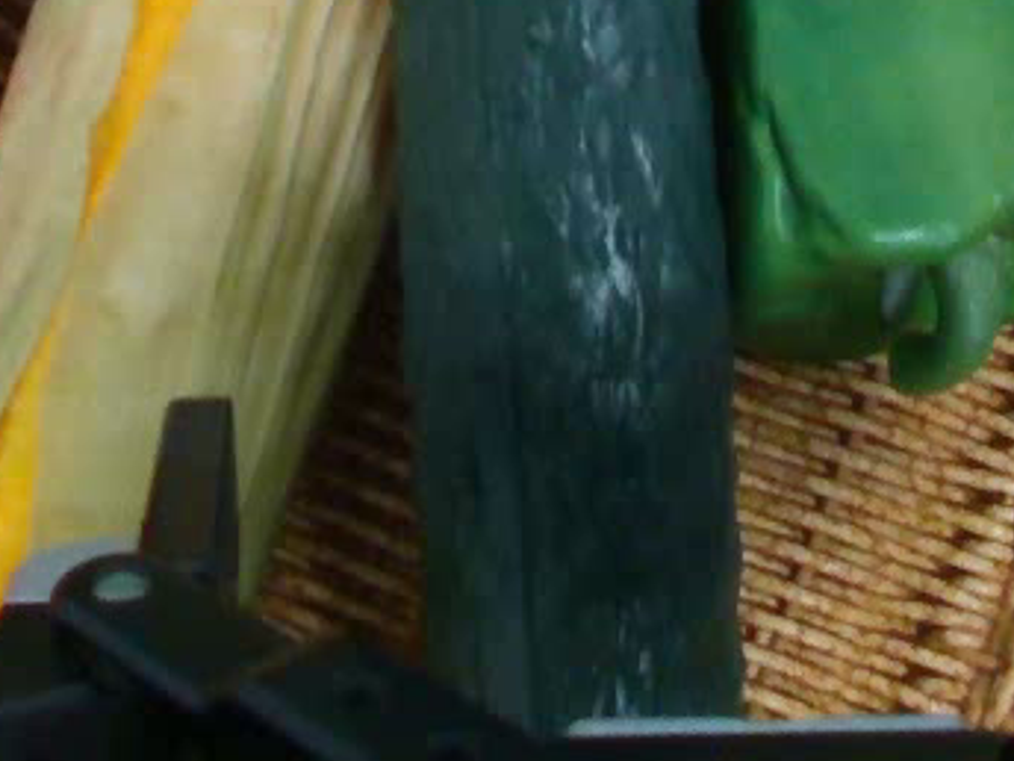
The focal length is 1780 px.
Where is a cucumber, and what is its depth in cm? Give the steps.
Pixel: (555, 125)
Edges: (400, 134), (709, 116)
Size in pixels = sqrt((709 - 400)^2 + (134 - 116)^2) = 310 px
Real size: about 3.5 cm
Distance = focal length * real size / size in pixels = 1780 * 3.5 / 310 = 20.1 cm
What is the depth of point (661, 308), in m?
0.20
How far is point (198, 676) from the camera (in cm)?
12.3
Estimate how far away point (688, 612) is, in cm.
19.5
